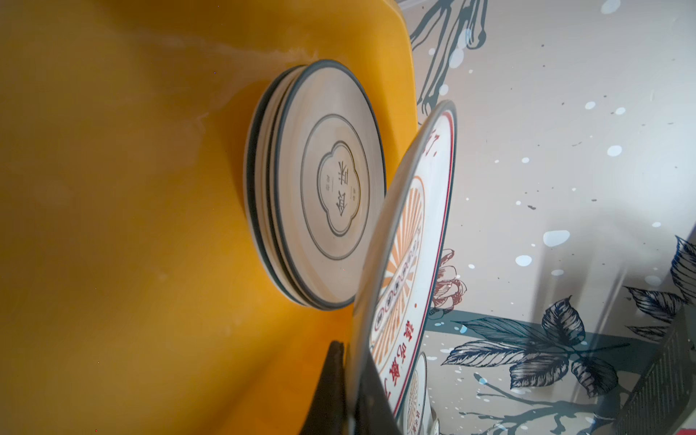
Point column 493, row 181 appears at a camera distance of 368 mm.
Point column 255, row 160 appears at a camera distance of 134 mm.
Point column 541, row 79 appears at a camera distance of 285 mm.
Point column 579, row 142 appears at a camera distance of 302 mm.
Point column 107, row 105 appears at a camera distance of 99 mm.
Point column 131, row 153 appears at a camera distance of 107 mm.
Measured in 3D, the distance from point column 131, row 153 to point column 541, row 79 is 387 mm.
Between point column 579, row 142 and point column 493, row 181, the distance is 102 mm.
